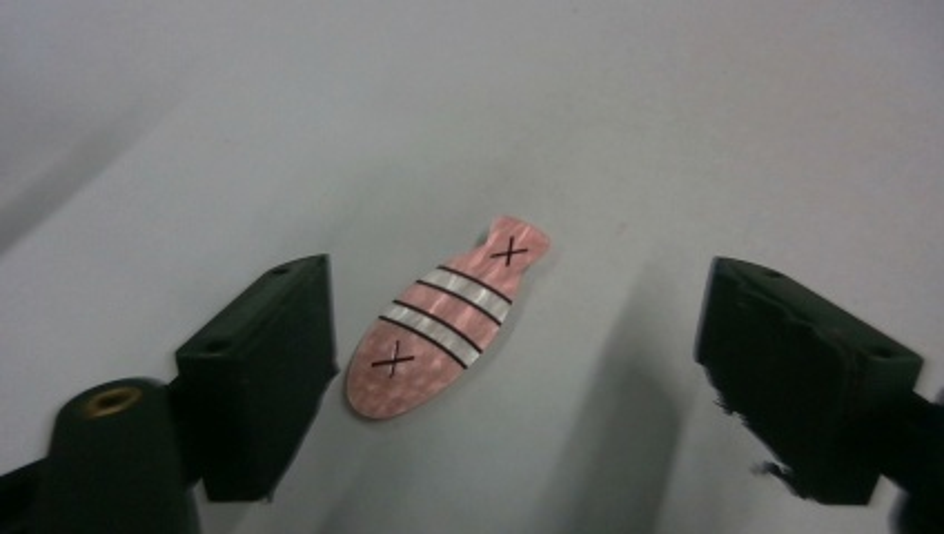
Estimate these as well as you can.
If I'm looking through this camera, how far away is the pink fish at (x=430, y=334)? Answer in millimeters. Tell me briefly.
The distance from the camera to the pink fish at (x=430, y=334) is 111 mm.

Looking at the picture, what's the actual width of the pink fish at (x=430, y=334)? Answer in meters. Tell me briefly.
For the pink fish at (x=430, y=334), the width is 0.023 m.

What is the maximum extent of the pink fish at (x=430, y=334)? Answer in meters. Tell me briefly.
The true length of the pink fish at (x=430, y=334), not its pixel size, is 0.062 m.

